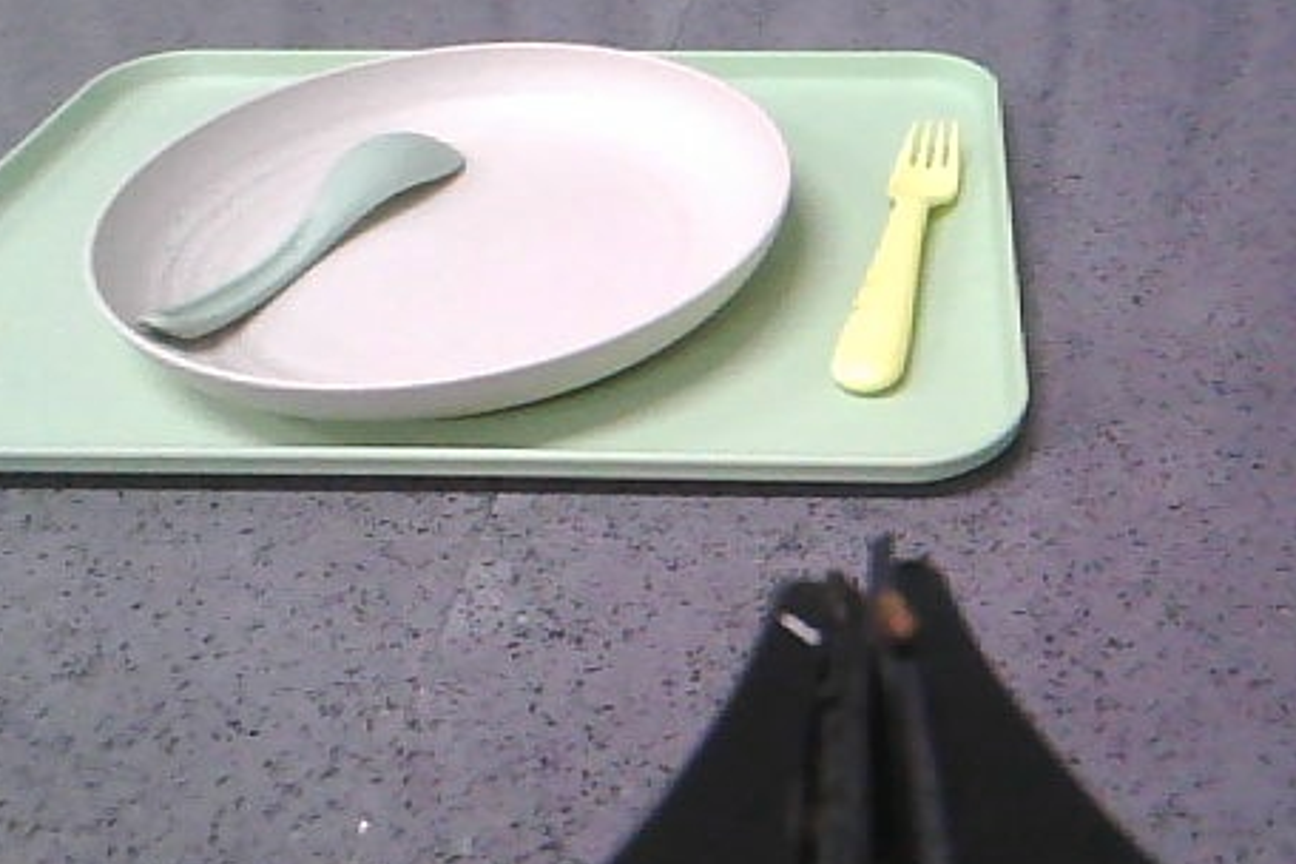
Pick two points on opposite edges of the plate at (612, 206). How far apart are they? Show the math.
Actual size ≈ 21.6 cm
Opposite edges: (94, 291), (790, 175)
Size in the image = √((790 − 94)² + (291 − 175)²) = 706 px
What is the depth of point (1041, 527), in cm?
37.0
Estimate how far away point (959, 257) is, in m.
0.477
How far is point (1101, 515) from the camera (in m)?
0.373
